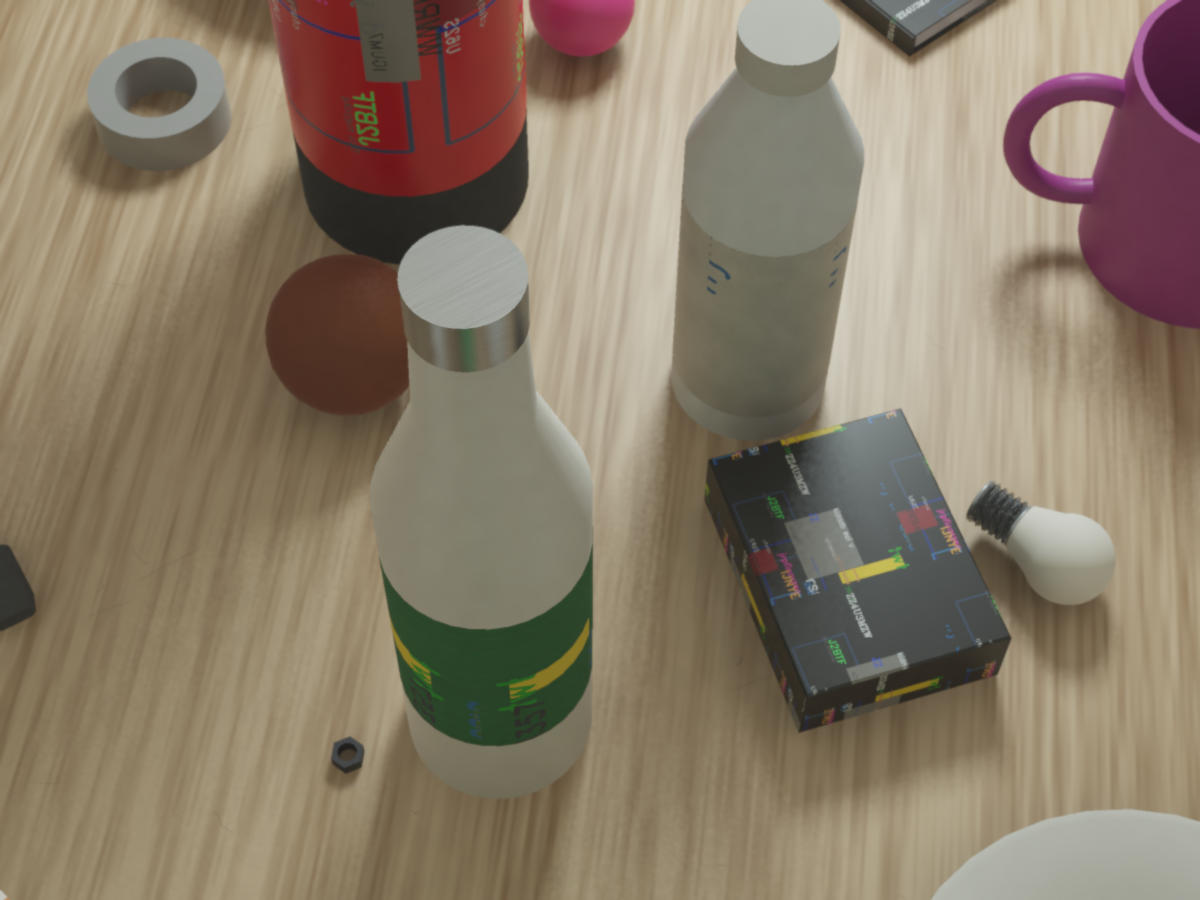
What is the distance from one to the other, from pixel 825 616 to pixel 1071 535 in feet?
0.286

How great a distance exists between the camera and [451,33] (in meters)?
0.658

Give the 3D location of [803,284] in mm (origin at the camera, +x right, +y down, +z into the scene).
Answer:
(65, -53, 636)

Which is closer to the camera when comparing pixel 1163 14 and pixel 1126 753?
pixel 1126 753

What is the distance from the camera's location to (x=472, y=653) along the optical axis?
550 millimetres

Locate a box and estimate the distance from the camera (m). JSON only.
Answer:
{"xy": [853, 569], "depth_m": 0.649}

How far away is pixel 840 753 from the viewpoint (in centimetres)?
64.3

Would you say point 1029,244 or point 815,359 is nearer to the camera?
point 815,359

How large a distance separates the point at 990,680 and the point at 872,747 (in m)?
0.047

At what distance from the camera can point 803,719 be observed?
638mm

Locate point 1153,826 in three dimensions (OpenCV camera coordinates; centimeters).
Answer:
(17.0, 11.6, 61.1)

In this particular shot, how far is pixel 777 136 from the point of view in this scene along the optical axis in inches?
23.28

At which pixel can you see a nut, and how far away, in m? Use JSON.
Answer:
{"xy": [346, 746], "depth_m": 0.641}

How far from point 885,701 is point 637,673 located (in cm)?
8.2

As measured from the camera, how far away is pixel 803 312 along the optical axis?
2.133 ft

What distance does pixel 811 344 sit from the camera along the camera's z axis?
670mm

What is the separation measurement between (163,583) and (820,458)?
22.7cm

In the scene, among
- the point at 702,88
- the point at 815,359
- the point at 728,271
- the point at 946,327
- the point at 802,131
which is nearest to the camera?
the point at 802,131

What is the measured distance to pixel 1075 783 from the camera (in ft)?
2.093
